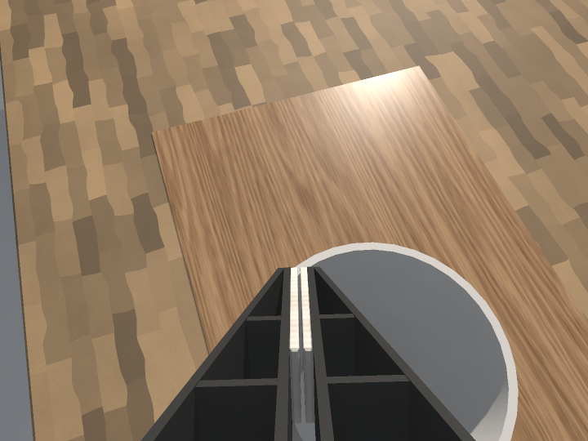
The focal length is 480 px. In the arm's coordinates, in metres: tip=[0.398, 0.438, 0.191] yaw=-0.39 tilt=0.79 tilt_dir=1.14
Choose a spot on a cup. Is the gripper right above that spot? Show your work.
Cup: pixel (427, 331)
Where the gripper would land if it went straight down: (292, 376)
Offset right in the image: about 0.056 m
Offset up in the image: about 0.009 m
Image right, in the arm's axes = (cos(yaw), sin(yaw)) = (cos(-0.39), sin(-0.39)) = (0.925, -0.380)
Image up, in the arm's axes = (-sin(yaw), cos(yaw)) = (0.380, 0.925)
Move = offset right * image right + offset up * image up = 0.056 * (0.925, -0.380) + 0.009 * (0.380, 0.925) = (0.055, -0.013) m
Target = tip + move = (0.398, 0.438) + (0.055, -0.013) = (0.453, 0.425) m
Length of the move = sqrt(0.055^2 + (-0.013)^2) = 0.057 m
Lined up (within 0.02 m)? 0.057 >= 0.02, so no
